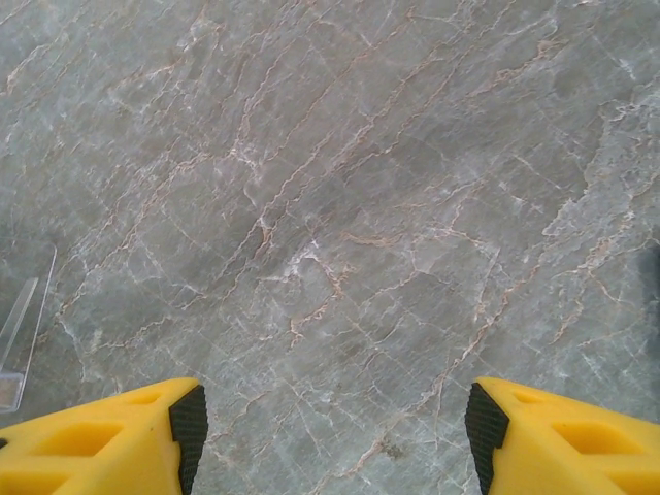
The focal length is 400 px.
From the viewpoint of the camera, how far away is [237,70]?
233 millimetres

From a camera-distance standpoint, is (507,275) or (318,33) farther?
(318,33)

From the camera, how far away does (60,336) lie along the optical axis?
0.782ft

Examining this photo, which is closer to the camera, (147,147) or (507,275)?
(507,275)

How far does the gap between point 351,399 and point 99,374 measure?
147 mm

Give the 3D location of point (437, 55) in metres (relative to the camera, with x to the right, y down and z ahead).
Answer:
(0.054, -0.098, 0.207)

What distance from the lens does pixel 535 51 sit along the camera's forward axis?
7.71 inches

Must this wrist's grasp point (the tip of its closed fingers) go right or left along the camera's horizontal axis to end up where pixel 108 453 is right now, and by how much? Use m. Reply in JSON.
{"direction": "left", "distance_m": 0.035}

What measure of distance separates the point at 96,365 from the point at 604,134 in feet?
0.958

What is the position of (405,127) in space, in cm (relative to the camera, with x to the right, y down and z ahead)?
(3.7, -6.0, 20.6)

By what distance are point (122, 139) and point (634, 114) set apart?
0.903 feet

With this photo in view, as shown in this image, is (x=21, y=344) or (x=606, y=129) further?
(x=21, y=344)

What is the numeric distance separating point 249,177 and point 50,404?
178mm

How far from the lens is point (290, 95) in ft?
0.733

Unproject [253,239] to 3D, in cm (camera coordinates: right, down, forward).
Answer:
(-4.4, -0.2, 21.8)

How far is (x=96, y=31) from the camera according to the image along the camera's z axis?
0.262 meters

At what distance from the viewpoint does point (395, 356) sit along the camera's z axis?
0.193 m

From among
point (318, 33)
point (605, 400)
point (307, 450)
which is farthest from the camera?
point (318, 33)

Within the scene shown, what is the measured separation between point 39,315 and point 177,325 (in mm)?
96

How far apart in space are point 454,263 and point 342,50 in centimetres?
13.0

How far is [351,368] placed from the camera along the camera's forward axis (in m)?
0.197

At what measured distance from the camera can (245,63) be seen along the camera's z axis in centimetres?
23.3

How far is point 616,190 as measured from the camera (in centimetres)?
18.0

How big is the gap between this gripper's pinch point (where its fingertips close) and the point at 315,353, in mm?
111

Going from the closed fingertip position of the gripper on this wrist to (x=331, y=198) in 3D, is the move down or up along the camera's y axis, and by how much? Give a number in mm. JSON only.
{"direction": "up", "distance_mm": 59}

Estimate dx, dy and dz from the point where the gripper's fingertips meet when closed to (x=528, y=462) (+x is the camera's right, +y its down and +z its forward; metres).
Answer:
(0.032, 0.001, -0.028)

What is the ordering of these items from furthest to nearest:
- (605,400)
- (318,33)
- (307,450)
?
(318,33), (307,450), (605,400)
